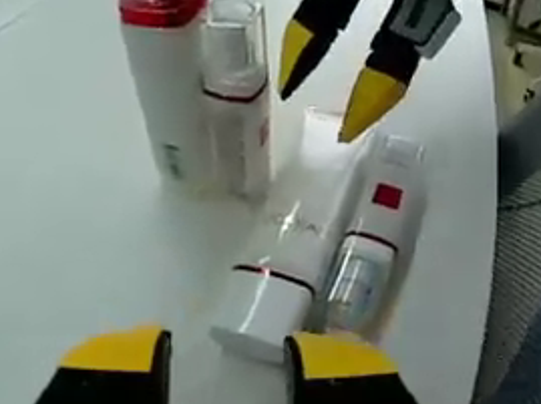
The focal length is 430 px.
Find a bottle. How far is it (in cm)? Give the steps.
Position in the image: (236, 83)
Edge pixels: (206, 98), (268, 96)
Span in the image = √((268 − 206)² + (98 − 96)²) = 62 px
Physical span ≈ 3.0 cm
Depth = focal length × physical span / span in the image = 430 × 3.0 / 62 = 20.8 cm
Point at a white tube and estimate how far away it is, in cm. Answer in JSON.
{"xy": [276, 276], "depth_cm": 18.9}
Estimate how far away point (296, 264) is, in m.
0.194
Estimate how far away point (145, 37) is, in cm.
19.1
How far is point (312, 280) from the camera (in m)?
0.189
